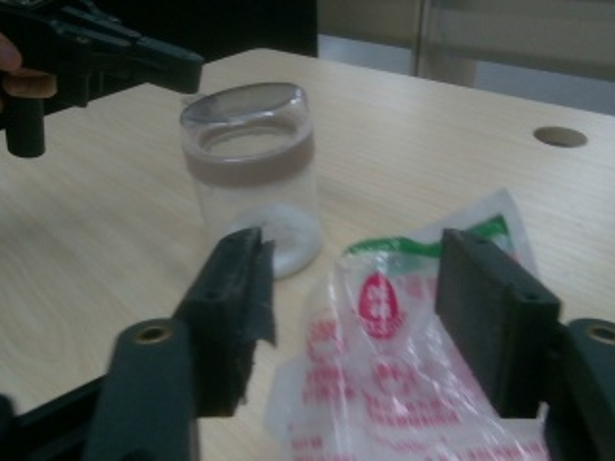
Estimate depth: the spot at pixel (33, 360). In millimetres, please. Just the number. 246
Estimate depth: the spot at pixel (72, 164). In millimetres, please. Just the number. 445
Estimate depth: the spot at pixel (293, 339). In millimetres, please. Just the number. 244
